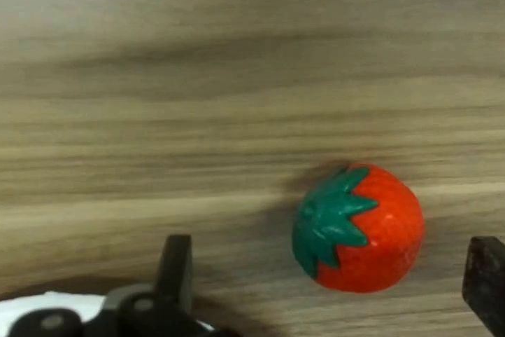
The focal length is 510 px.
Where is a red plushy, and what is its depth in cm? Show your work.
Location: (385, 244)
Opposite edges: (312, 278), (405, 185)
Apparent size = √((405 - 312)² + (278 - 185)²) = 132 px
Actual size ≈ 4.4 cm
Depth = focal length × actual size / apparent size = 510 × 4.4 / 132 = 17.0 cm
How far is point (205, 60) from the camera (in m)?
0.18
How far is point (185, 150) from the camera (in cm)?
19.3
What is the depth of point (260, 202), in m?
0.20
